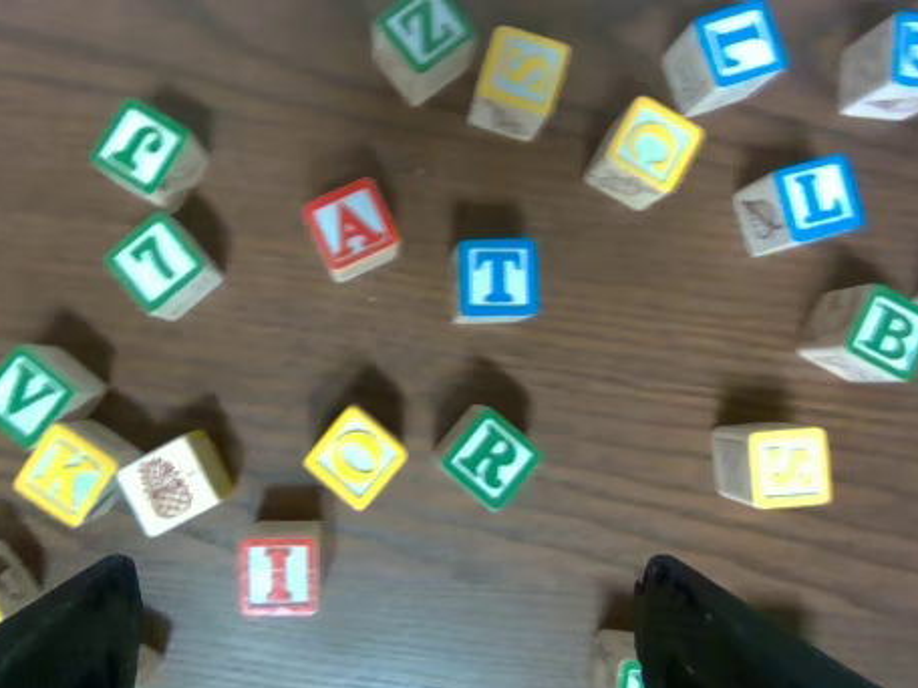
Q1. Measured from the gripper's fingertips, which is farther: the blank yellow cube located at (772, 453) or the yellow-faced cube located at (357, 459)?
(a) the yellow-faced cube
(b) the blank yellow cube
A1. (b) the blank yellow cube

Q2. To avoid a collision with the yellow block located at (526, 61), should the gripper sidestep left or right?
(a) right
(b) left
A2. (b) left

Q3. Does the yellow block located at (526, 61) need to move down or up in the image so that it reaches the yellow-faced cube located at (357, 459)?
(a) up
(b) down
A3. (b) down

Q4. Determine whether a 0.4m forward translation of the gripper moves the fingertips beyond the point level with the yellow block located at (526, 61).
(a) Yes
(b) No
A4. (a) Yes

